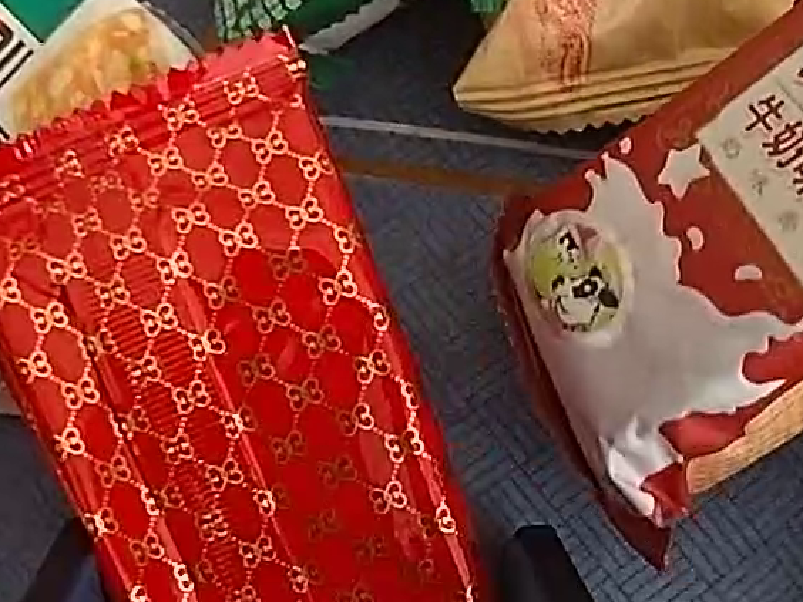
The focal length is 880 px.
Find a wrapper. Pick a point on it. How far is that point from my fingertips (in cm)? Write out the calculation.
Where the fingertips would meet: pixel (303, 546), depth ~ 12.9 cm
Wrapper: pixel (160, 266), depth ~ 10.5 cm
Ahead = object depth - fingertip depth = 10.5 - 12.9 = -2.4 cm
Right of the fingertips ~ -1.8 cm
Down from the fingertips ~ -4.1 cm
Total distance = sqrt(ahead**2 + right**2 + down**2) = sqrt((-2.4)**2 + (-1.8)**2 + (-4.1)**2) = 5.1 cm
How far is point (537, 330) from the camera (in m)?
0.107
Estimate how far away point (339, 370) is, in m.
0.106
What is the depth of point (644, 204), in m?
0.100
